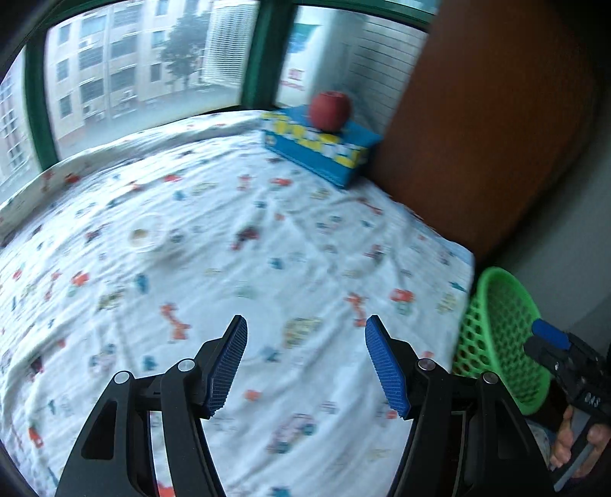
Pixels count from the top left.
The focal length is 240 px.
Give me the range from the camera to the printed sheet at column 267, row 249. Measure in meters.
Approx. 0.314 metres
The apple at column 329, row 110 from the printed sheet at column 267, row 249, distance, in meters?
Approx. 0.276 metres
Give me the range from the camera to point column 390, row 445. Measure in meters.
Approx. 0.176 metres
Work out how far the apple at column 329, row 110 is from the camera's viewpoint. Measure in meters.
Approx. 0.361 metres
